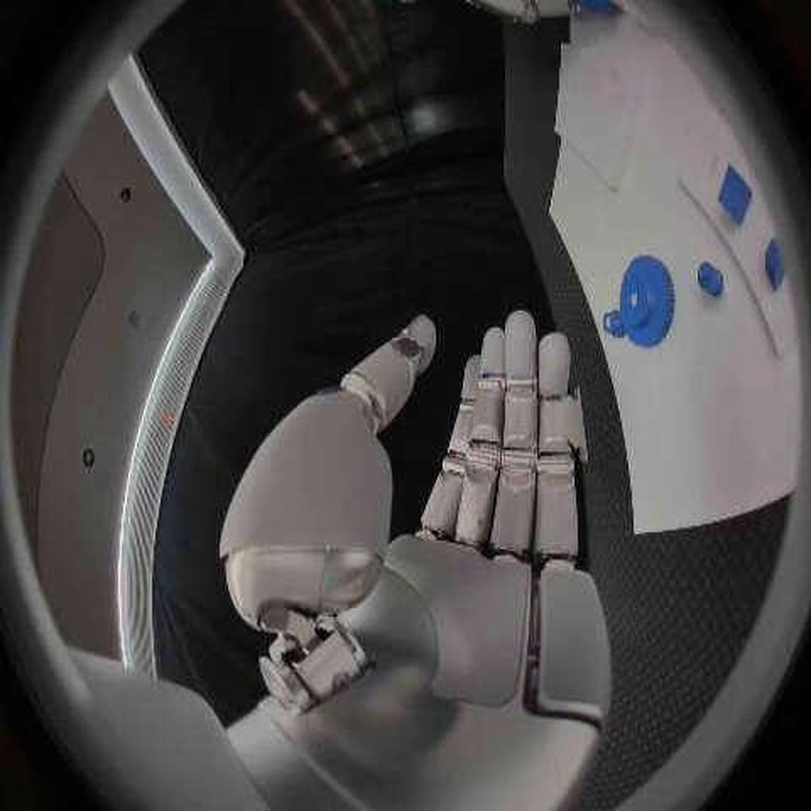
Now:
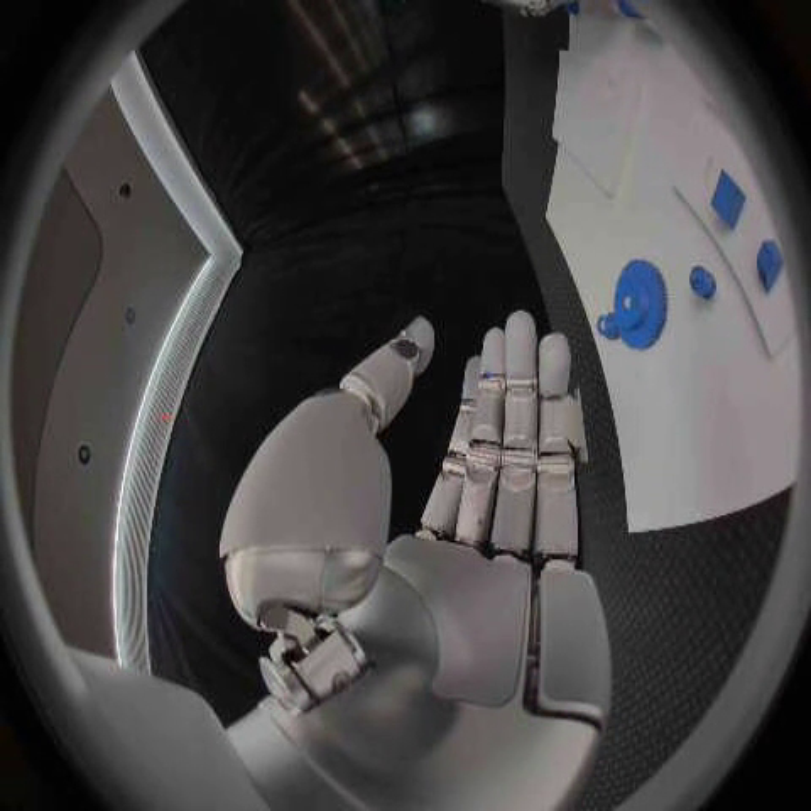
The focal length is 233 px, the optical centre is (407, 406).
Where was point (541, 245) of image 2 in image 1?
[544, 241]
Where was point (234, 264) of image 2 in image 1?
[236, 265]
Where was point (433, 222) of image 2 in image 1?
[434, 219]
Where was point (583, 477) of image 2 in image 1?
[587, 477]
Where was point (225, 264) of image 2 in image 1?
[227, 265]
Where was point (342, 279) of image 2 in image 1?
[343, 278]
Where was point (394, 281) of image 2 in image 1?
[396, 279]
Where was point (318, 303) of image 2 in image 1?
[320, 302]
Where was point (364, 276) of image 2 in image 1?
[365, 274]
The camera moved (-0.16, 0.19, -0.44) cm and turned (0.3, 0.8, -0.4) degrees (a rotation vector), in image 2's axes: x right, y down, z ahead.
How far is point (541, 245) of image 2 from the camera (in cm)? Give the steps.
In image 1: (544, 241)
Lens distortion: too large to triangulate
Depth by eye ~ 33.6 cm
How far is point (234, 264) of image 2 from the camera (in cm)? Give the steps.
In image 1: (236, 265)
Lens distortion: too large to triangulate
Depth by eye ~ 124.4 cm
